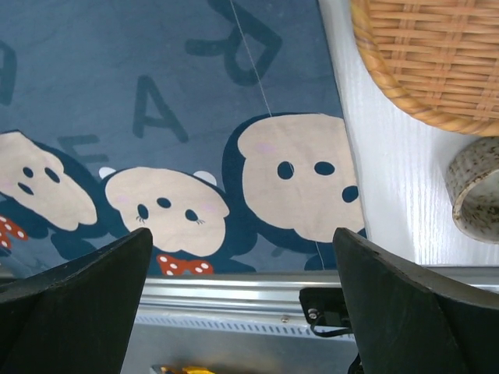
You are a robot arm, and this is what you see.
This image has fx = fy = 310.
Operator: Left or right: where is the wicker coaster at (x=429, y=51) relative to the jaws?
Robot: Right
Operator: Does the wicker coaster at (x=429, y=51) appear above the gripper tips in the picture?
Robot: Yes
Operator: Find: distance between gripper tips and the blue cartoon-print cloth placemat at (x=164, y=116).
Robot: 14.4 cm
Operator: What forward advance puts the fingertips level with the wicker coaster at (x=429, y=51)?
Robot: 8.9 cm
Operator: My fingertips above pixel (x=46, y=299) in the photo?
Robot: Yes
